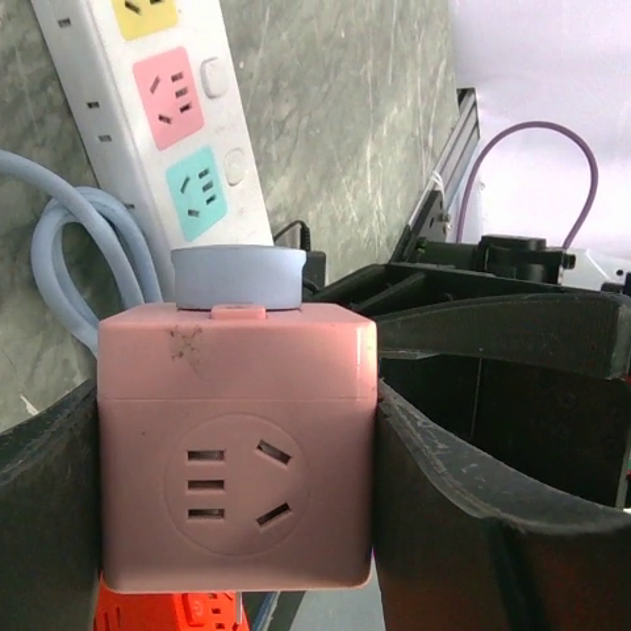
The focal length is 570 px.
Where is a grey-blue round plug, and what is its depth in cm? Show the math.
Location: (235, 276)
Opposite edges: (175, 277), (303, 277)
Apparent span = 303 - 175 = 128 px
Real span ~ 3.0 cm
Depth = focal length * real span / apparent span = 570 * 3.0 / 128 = 13.4 cm
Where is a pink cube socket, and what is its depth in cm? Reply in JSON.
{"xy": [235, 447], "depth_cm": 11.5}
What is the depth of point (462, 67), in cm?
70.2
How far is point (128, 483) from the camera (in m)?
0.114
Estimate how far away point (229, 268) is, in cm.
12.9
